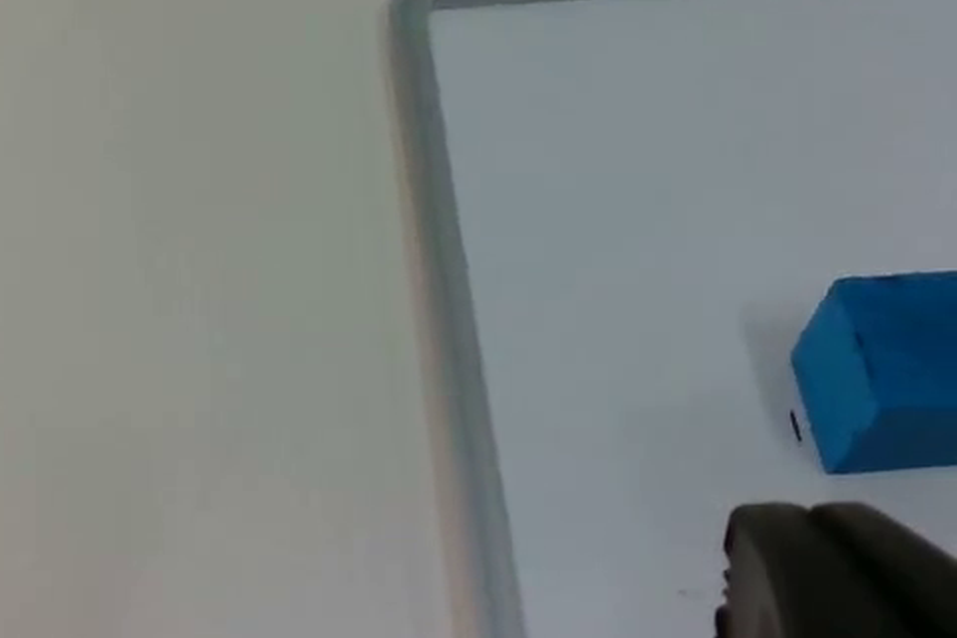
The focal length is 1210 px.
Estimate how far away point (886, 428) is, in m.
0.383
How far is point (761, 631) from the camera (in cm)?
10.6
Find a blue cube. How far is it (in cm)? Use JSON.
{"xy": [882, 396], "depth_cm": 37.3}
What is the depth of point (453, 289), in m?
0.461
